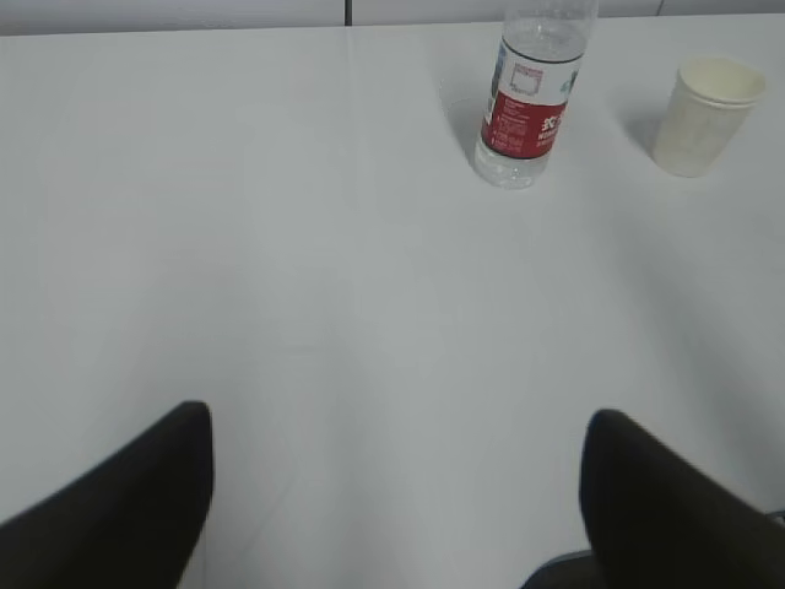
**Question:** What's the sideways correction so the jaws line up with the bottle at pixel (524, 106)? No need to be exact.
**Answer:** From here, 9 centimeters right.

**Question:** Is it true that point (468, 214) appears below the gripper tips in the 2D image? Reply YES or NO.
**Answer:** NO.

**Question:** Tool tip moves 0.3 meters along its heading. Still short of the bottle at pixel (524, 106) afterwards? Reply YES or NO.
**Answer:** YES

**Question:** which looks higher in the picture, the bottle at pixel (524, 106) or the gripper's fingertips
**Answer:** In the picture, the bottle at pixel (524, 106) appears higher than the gripper's fingertips.

